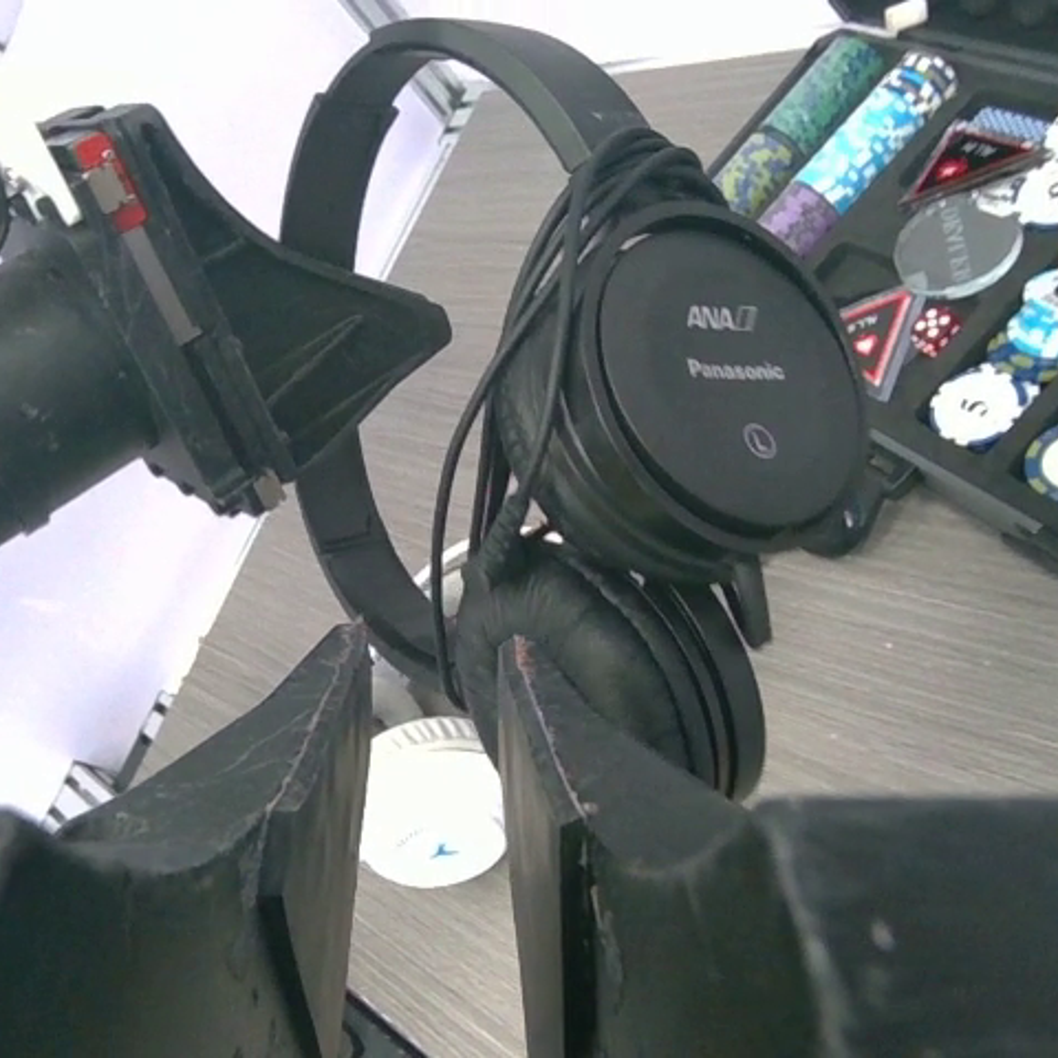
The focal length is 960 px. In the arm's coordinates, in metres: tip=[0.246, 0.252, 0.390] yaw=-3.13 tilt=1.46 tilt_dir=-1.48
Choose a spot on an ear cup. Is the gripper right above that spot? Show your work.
Ear cup: at (560, 605)
Spot straight below the gripper: (948, 954)
Offset right in the picture ≈ 0.006 m (as if seen from straight overhead; perspective puts the point's pixel left of the landing spot)
Offset up in the picture ≈ 0.022 m
Picture right, in the arm's axes = (cos(yaw), sin(yaw)) = (cos(-3.13), sin(-3.13)) = (-1.000, -0.012)
Picture up, in the arm's axes = (-sin(yaw), cos(yaw)) = (0.012, -1.000)
Move = offset right × picture right + offset up × picture up = 0.006 × (-1.000, -0.012) + 0.022 × (0.012, -1.000) = (-0.006, -0.022) m
New position = tip + move = (0.246, 0.252) + (-0.006, -0.022) = (0.240, 0.230) m
Length of the move = √((-0.006)² + (-0.022)²) = 0.023 m
Lined up (within 0.02 m)? 0.023 ≥ 0.02, so no
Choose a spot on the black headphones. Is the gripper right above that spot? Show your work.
Black headphones: at (671, 395)
Spot straight below the gripper: (948, 954)
Offset right in the picture ≈ 0.041 m (as if seen from straight overhead; perspective puts the point's pixel left of the landing spot)
Offset up in the picture ≈ 0.044 m
Picture right, in the arm's axes = (cos(yaw), sin(yaw)) = (cos(-3.13), sin(-3.13)) = (-1.000, -0.012)
Picture up, in the arm's axes = (-sin(yaw), cos(yaw)) = (0.012, -1.000)
Move = offset right × picture right + offset up × picture up = 0.041 × (-1.000, -0.012) + 0.044 × (0.012, -1.000) = (-0.040, -0.044) m
New position = tip + move = (0.246, 0.252) + (-0.040, -0.044) = (0.206, 0.208) m
Length of the move = √((-0.040)² + (-0.044)²) = 0.059 m
Lined up (within 0.02 m)? 0.059 ≥ 0.02, so no
